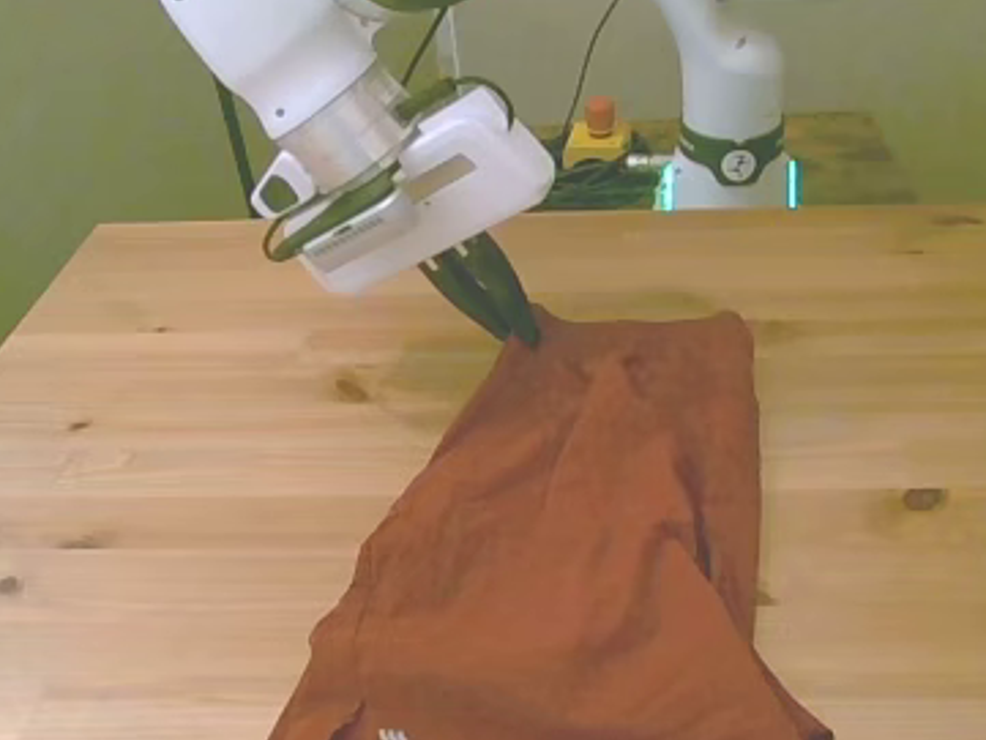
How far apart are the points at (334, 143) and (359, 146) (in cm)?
1.5
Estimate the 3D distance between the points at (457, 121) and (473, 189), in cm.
4.8
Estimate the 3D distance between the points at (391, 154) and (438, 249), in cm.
8.1
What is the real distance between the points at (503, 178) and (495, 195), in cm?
1.5
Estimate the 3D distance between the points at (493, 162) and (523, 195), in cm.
2.8
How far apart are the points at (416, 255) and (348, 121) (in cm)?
11.2
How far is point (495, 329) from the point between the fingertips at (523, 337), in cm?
2.4
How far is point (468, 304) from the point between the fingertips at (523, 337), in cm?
4.9
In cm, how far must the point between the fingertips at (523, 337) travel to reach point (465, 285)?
6.0
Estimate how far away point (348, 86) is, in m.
0.673
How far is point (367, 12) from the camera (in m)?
0.666
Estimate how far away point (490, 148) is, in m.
0.662
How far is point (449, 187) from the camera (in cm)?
68.9
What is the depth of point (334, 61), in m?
0.655
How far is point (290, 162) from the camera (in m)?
0.684
